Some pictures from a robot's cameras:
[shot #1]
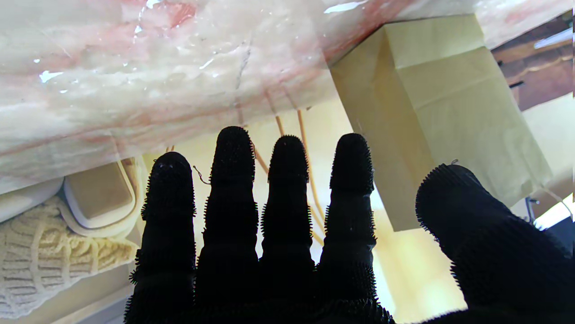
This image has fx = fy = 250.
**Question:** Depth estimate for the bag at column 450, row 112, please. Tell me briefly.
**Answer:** Around 30.8 centimeters.

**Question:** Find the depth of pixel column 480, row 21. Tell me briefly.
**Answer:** Looks like 40.7 centimeters.

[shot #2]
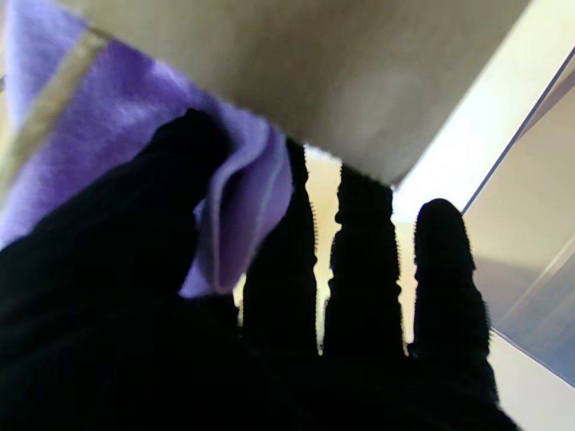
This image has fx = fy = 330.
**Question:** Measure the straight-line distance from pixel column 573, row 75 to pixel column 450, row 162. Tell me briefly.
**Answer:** Around 16.3 centimeters, point to point.

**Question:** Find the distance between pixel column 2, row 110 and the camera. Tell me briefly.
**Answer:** Somewhere near 43.4 centimeters.

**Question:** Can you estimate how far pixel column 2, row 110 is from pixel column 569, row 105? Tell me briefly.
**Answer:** Estimated: 74.0 centimeters.

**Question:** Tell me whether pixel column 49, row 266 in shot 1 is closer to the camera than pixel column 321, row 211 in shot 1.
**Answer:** Yep.

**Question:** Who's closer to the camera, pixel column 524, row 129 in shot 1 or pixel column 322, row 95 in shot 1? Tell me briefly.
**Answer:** Going with pixel column 524, row 129 in shot 1.

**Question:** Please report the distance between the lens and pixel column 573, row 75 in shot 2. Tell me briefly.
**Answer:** 39.6 centimeters, roughly.

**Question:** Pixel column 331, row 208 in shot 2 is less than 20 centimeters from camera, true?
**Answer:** Nope.

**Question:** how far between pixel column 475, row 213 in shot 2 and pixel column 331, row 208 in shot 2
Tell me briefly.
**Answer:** About 19.2 centimeters.

